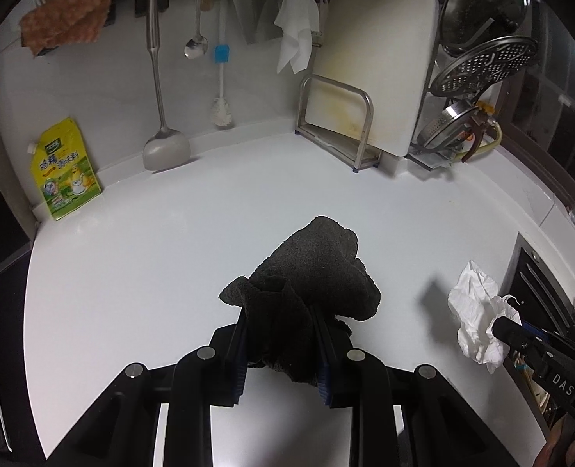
(1) If you measured from the camera, would point 166,105 or point 172,338 be closer?
A: point 172,338 B: point 166,105
Solution: A
(2) Could you estimate how far point 352,130 is from the camera?
A: 294 mm B: 132 mm C: 197 mm D: 440 mm
Solution: D
(3) How far away from the viewer does point 406,354 sit?
A: 220 mm B: 404 mm
Solution: A
(4) camera to point 339,91 distance pls
A: 197 mm B: 428 mm
Solution: B
(5) What depth does the camera see point 168,189 at?
A: 385 mm B: 1792 mm C: 831 mm
Solution: A
(6) Depth estimate for point 472,226, please.
A: 200 mm B: 99 mm C: 402 mm
Solution: C
(7) Tell me how far it is between point 339,91 and point 166,105.
A: 610 mm B: 346 mm C: 197 mm
Solution: B
